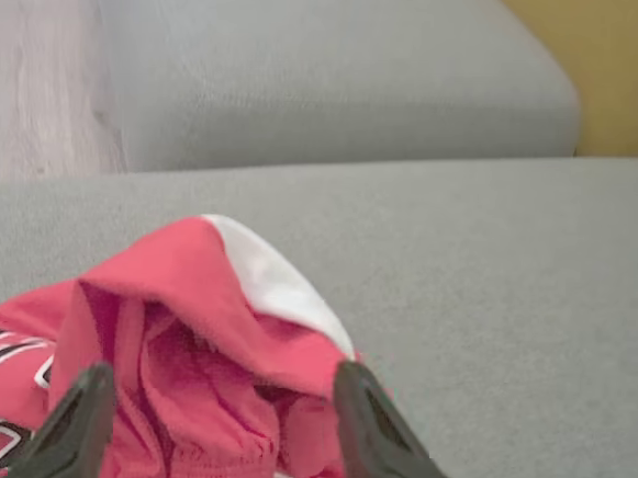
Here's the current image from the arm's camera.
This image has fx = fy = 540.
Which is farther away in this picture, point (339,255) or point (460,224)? Point (460,224)
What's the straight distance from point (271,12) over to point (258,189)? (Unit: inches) Roughly 13 inches
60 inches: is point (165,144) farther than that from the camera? Nope
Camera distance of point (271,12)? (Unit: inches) Roughly 28 inches
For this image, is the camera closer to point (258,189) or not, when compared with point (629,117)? Yep
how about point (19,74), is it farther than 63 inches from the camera Nope
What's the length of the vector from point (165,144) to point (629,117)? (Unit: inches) Roughly 23 inches
